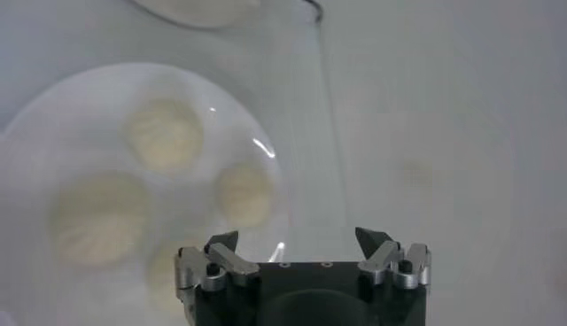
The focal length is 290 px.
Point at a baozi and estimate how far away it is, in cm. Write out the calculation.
Location: (165, 134)
Edges: (138, 156), (196, 114)
Apparent size = √((196 − 138)² + (156 − 114)²) = 72 px
True size ≈ 8.7 cm
Distance = focal length × true size ÷ apparent size = 290 × 8.7 ÷ 72 = 35.0 cm
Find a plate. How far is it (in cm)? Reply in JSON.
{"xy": [52, 133], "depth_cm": 25.3}
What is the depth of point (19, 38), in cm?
26.7
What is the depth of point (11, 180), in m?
0.227
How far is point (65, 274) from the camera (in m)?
0.249
